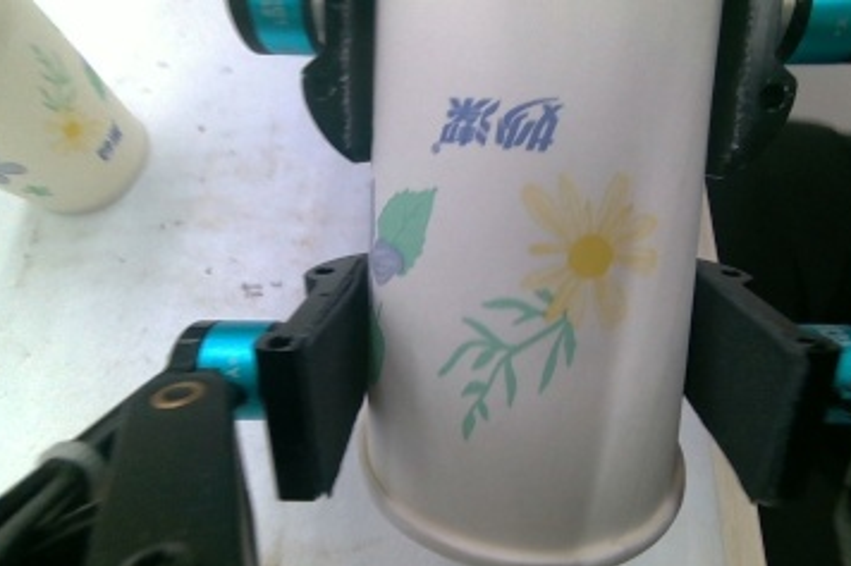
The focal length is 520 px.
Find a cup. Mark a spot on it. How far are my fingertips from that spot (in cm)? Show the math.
Where the fingertips would meet: at (520, 320), depth ≈ 11.4 cm
Cup: at (529, 297), depth ≈ 7.0 cm
Ahead = object depth − fingertip depth = 7.0 − 11.4 = -4.4 cm
Right of the fingertips ≈ -0.2 cm
Down from the fingertips ≈ -0.6 cm
Distance = √(ahead² + right² + down²) = √((-4.4)² + (-0.2)² + (-0.6)²) = 4.4 cm
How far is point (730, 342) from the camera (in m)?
0.078
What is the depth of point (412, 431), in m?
0.080
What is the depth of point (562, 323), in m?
0.071
